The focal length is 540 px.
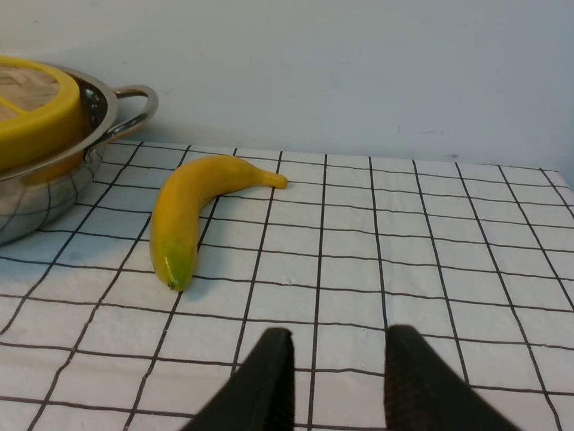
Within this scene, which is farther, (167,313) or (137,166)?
(137,166)

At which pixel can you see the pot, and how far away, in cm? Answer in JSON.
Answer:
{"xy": [6, 203], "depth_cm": 38.6}

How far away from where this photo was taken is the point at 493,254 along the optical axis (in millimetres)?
435

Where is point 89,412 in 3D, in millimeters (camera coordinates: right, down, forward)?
(-106, 107, 300)

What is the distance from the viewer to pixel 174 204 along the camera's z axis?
1.354ft

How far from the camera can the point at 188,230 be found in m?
0.39

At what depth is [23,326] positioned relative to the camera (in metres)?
0.35

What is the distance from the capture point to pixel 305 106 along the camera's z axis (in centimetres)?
55.8

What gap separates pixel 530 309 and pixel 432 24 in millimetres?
277

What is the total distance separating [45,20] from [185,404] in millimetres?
399

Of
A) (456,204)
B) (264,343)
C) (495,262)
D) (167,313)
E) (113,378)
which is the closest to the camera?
(264,343)

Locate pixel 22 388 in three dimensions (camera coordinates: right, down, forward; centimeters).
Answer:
(-14.7, 9.7, 31.3)

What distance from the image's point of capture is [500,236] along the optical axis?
1.500 ft

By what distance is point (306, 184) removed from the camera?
0.52m

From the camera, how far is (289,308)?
37.2 cm

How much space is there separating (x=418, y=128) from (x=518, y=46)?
0.397 ft

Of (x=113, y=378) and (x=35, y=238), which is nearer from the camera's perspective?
(x=113, y=378)

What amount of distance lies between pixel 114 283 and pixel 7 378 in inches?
3.63
